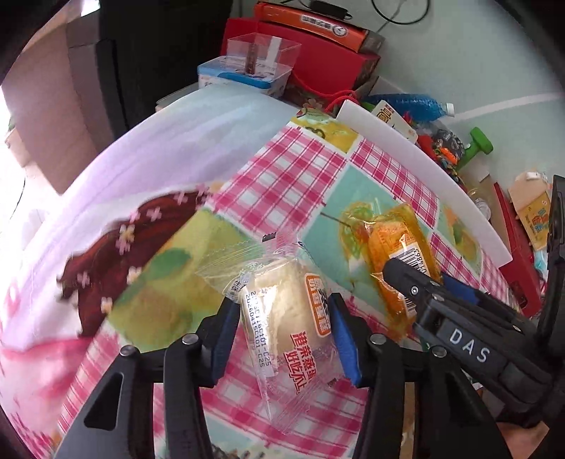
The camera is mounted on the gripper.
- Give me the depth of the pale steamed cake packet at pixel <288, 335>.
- 8.8 centimetres
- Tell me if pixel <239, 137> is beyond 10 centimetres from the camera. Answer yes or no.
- yes
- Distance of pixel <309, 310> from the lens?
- 9.1 centimetres
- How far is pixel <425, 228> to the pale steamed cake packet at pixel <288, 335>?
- 19.6 centimetres
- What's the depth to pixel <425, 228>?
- 19.8 centimetres
